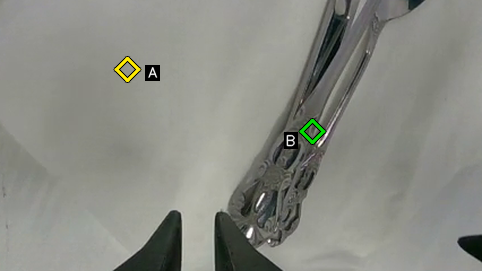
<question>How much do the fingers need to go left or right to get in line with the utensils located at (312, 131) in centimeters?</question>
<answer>Around 5.1cm right.</answer>
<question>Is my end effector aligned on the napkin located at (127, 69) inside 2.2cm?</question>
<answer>nope</answer>
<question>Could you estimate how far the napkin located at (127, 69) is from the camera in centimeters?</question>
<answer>Its depth is about 15.6cm.</answer>
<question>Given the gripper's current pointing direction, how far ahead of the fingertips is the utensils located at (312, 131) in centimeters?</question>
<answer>That'd be 5.9cm.</answer>
